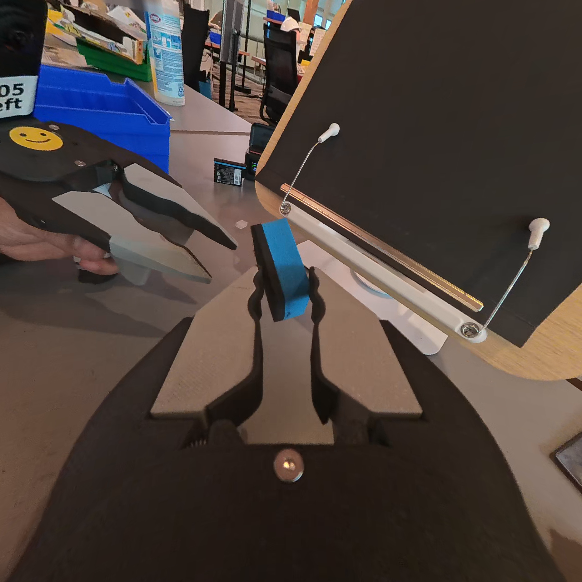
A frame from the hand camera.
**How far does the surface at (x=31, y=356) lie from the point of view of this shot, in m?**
0.19 meters.

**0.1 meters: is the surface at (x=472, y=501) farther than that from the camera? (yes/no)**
No.

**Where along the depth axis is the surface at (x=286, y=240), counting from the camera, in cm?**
14 centimeters.

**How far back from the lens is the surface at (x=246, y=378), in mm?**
71 millimeters.

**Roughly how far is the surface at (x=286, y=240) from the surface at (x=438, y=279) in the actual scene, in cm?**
14 centimeters.

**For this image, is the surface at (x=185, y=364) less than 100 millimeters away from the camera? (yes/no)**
Yes.

